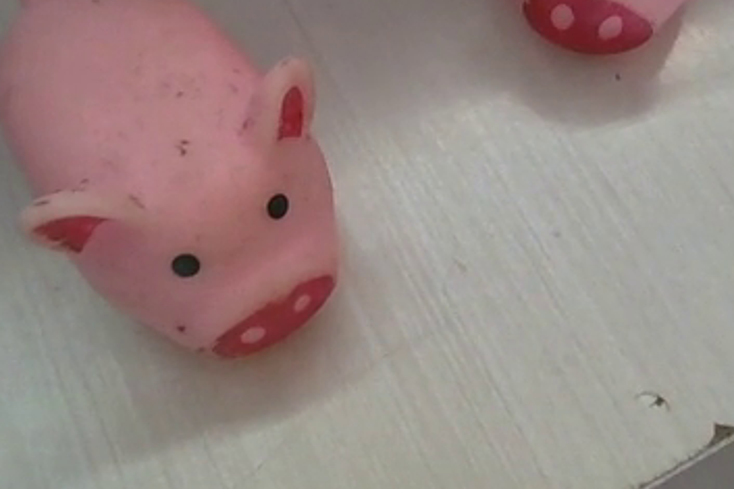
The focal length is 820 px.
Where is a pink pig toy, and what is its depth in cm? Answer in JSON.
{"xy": [173, 165], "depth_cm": 8.2}
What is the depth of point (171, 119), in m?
0.09
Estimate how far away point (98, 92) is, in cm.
8.5
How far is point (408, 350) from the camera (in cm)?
10.3
